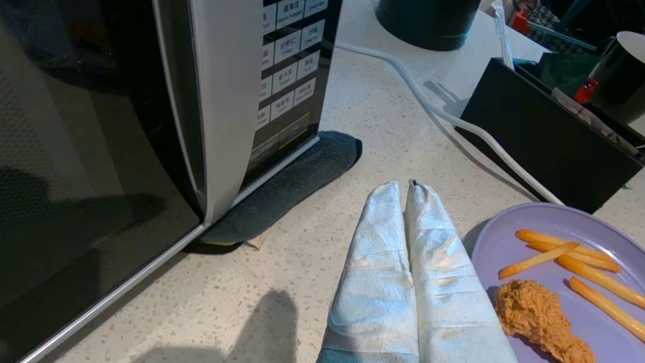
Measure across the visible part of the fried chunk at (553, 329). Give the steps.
Actual size ≈ 8.3 cm
Edges: (496, 291), (595, 357)
Size in pixels = √((595 - 496)² + (357 - 291)²) = 119 px
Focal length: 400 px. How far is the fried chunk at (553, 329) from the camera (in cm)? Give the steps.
Depth = focal length × actual size / size in pixels = 400 × 8.3 / 119 = 27.9 cm
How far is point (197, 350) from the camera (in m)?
0.25
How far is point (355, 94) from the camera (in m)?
0.45
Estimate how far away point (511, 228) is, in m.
0.35
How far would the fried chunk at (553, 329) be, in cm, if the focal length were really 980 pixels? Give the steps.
Depth = focal length × actual size / size in pixels = 980 × 8.3 / 119 = 68.4 cm
